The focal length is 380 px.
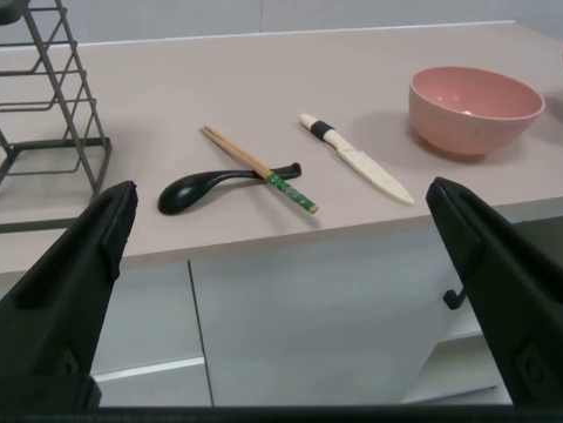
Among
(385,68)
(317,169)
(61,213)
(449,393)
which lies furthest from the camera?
(449,393)

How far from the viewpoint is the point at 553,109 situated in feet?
1.959

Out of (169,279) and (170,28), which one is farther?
(170,28)

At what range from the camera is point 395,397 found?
81.9 centimetres

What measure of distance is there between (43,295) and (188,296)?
1.118 feet

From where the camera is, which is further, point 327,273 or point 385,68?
point 385,68

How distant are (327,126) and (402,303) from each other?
262 millimetres

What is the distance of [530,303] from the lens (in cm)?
8.4

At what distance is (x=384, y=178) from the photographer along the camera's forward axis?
430 millimetres

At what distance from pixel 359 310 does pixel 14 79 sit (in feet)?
2.140

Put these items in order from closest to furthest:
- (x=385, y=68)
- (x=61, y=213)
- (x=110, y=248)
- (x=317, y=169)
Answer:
(x=110, y=248)
(x=61, y=213)
(x=317, y=169)
(x=385, y=68)

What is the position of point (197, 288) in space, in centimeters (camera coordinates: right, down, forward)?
(-9.0, 8.1, 40.1)

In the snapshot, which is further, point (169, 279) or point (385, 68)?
point (385, 68)

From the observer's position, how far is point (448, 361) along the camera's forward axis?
0.943 m

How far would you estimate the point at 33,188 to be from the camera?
1.305 ft

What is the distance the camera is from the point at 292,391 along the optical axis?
26.02 inches

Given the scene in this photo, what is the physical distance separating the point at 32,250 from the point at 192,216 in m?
0.149

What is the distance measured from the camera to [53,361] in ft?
0.232

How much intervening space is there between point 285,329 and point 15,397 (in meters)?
0.467

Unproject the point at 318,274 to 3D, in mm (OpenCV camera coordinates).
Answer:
(41, 71, 438)

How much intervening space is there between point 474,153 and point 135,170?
392 mm

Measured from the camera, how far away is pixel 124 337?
43.8cm

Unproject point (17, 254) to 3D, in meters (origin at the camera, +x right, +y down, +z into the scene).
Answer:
(-0.240, 0.039, 0.331)
